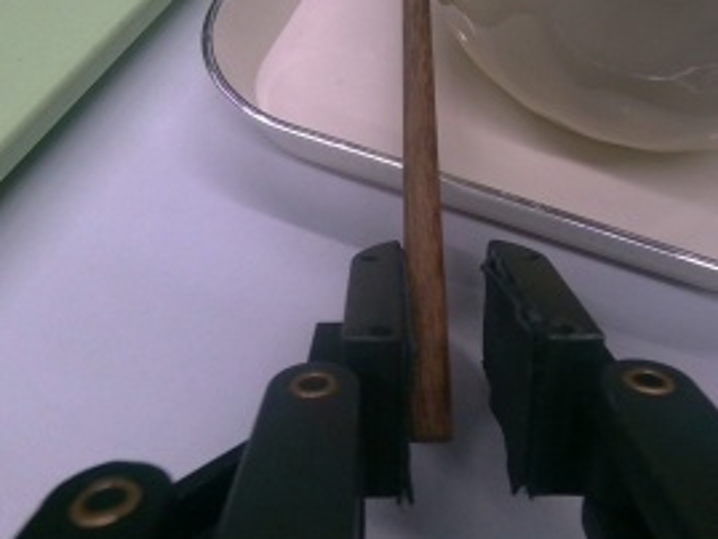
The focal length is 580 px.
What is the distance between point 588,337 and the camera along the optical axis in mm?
70

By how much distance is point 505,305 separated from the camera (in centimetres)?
8.2

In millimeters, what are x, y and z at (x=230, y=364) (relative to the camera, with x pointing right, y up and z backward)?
(-25, -18, -115)

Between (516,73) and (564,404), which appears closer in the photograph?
(564,404)

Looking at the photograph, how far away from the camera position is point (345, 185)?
13.2cm

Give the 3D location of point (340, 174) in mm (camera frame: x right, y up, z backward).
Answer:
(-4, 22, -133)

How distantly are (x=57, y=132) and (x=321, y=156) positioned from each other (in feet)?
0.21

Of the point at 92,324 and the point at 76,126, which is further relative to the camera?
the point at 76,126

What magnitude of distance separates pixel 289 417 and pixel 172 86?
0.11 meters

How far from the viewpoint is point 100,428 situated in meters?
0.11

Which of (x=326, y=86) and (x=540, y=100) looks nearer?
(x=540, y=100)

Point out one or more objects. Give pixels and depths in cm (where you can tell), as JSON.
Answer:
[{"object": "bowl", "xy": [684, 54], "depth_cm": 8.2}, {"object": "chopstick", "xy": [420, 201]}]

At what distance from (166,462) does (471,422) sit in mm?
56

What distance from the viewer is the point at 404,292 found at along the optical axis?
8.4cm

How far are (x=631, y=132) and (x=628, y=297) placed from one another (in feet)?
0.12

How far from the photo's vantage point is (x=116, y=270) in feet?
0.41

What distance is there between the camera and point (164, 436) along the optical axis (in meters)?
0.11

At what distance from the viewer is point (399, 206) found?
129 millimetres
